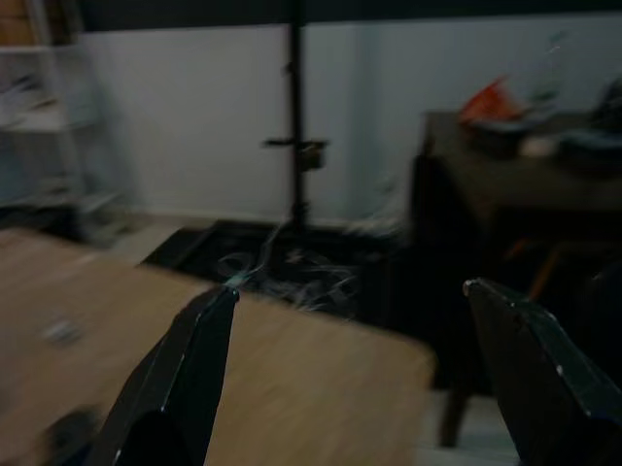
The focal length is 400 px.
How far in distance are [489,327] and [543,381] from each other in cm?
2.2

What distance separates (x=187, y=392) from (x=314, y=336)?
1.039ft

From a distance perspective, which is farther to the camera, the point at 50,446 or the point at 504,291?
the point at 50,446

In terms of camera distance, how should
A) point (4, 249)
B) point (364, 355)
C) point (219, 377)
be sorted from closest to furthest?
point (219, 377)
point (364, 355)
point (4, 249)

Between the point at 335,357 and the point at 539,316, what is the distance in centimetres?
28.9

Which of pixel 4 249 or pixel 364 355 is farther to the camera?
pixel 4 249

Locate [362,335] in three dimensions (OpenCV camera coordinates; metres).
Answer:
(0.044, 0.101, 0.379)

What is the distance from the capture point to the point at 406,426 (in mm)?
292

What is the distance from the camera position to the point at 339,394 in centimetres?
31.9

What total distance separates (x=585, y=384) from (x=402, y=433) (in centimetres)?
25.0

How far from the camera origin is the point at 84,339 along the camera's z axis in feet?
1.256

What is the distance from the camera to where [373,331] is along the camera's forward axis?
15.05 inches

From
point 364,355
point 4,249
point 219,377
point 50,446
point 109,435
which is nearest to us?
point 109,435

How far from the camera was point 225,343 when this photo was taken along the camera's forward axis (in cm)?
9.9

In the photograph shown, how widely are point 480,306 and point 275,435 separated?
238 millimetres

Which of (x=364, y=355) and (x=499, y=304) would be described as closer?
(x=499, y=304)

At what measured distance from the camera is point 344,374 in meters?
0.337

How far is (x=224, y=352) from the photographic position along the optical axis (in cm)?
9.7

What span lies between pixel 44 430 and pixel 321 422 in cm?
20.4

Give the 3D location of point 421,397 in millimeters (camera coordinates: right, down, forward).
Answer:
(83, 133, 314)

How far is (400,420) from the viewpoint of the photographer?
29.7cm

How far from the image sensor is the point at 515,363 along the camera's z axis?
86mm

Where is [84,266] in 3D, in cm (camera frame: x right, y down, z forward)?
(-30.3, 4.8, 51.5)
